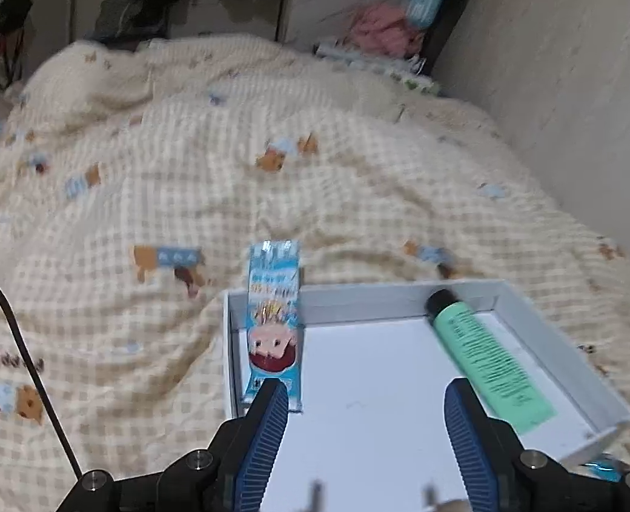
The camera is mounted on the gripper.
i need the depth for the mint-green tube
approximately 25.4 centimeters
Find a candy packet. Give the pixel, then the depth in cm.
column 275, row 329, 25.7 centimeters
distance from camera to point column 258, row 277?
approximately 28.5 centimeters
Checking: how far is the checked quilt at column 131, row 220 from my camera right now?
approximately 32.5 centimeters
